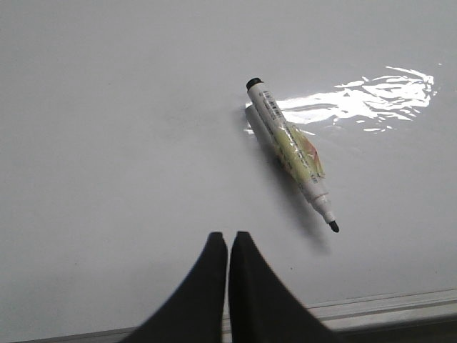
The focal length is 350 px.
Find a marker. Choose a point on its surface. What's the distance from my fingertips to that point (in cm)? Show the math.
Where the fingertips would meet: pixel (227, 257), depth ≈ 11.6 cm
Marker: pixel (297, 153), depth ≈ 25.2 cm
Forward = object depth - fingertip depth = 25.2 - 11.6 = 13.6 cm
Right of the fingertips ≈ 4.9 cm
Down from the fingertips ≈ -3.5 cm
Straight-line distance = √(forward² + right² + down²) = √(13.6² + 4.9² + (-3.5)²) = 14.9 cm
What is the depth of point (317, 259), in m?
0.250
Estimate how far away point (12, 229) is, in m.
0.258
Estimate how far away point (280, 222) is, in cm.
26.0
